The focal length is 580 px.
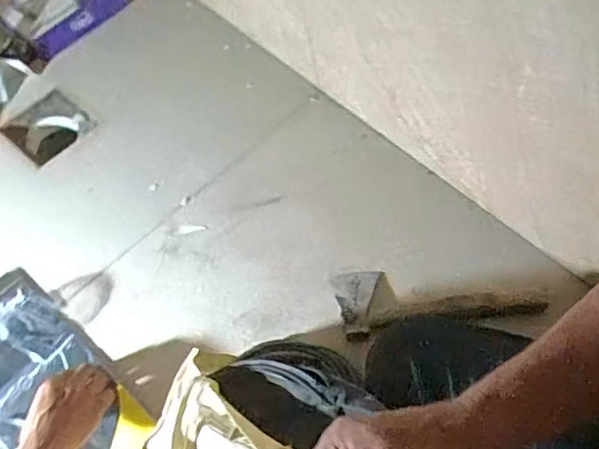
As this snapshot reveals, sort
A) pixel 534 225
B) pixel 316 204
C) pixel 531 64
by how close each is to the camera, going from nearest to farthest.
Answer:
1. pixel 531 64
2. pixel 534 225
3. pixel 316 204

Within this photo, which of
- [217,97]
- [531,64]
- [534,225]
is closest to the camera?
[531,64]

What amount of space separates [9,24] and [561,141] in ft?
3.225

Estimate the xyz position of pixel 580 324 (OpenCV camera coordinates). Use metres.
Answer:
(0.180, 0.063, 0.343)

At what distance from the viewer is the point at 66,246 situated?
3.332 feet

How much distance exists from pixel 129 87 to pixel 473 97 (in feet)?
2.126

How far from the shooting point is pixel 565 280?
2.705 feet

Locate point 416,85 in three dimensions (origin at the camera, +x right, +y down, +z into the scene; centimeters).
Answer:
(16.9, -19.4, 84.1)

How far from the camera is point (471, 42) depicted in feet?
2.241

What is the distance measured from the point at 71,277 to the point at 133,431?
0.937 ft

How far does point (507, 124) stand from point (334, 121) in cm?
36.1

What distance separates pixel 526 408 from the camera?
33.1cm

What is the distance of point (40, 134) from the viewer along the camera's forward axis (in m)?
1.163

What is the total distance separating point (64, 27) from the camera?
1.184 meters

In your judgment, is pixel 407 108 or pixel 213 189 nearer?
pixel 407 108

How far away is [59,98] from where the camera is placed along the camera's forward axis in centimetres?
115.8

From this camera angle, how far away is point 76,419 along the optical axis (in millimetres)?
752

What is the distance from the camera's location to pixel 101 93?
1.152 meters

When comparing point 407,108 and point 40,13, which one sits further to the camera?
point 40,13

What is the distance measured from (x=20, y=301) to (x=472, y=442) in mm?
792

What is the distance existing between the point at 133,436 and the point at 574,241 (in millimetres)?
663

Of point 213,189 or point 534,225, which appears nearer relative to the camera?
point 534,225

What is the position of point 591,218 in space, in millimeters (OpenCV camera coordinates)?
(384, -12, 719)
